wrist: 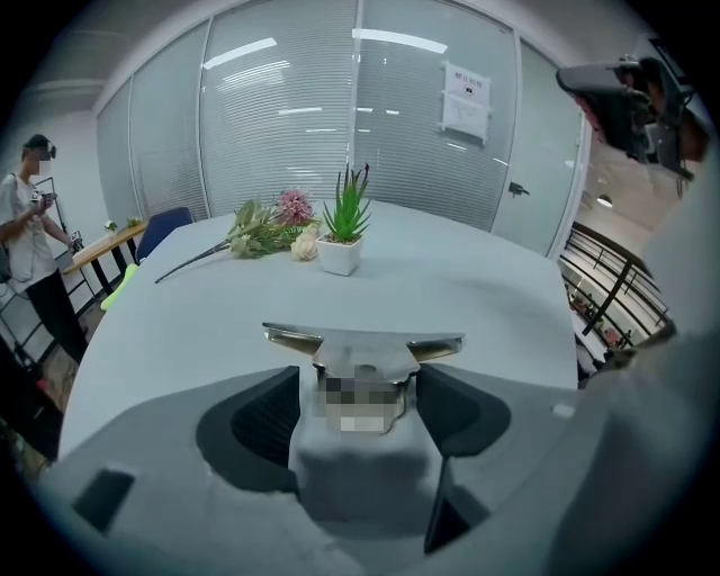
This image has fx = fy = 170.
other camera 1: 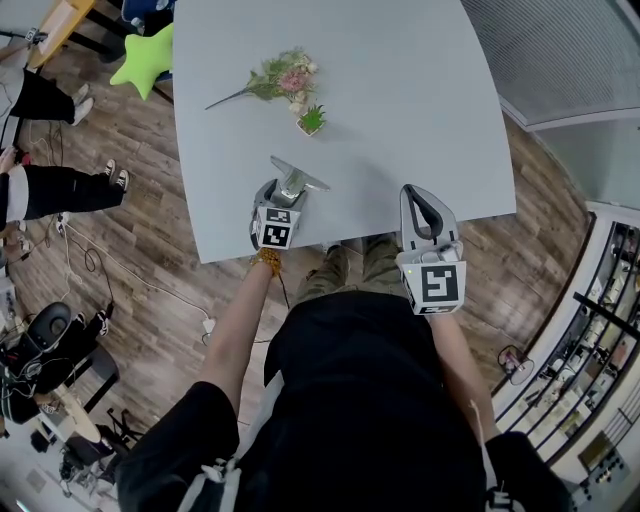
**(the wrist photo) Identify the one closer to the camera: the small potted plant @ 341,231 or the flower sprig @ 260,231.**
The small potted plant

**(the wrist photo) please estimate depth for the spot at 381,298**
19.7cm

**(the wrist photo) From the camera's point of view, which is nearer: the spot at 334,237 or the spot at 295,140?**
The spot at 334,237

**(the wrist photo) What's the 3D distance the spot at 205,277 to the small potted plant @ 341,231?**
22.7cm

